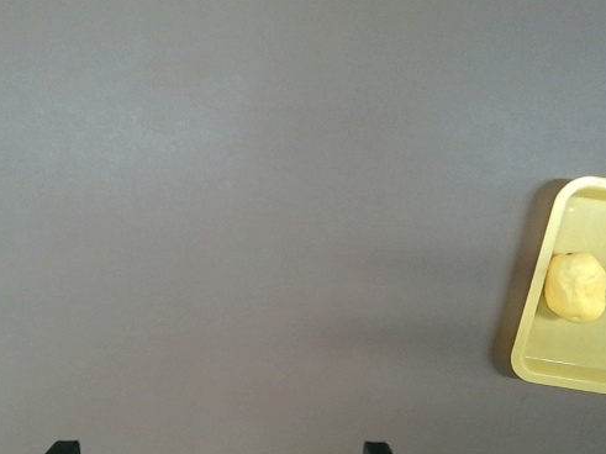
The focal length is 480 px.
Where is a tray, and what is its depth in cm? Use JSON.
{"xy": [595, 360], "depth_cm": 61.8}
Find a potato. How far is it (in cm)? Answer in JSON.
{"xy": [574, 288], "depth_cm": 56.4}
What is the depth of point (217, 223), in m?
0.61
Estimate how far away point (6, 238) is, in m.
0.64
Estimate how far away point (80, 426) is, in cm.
69.4
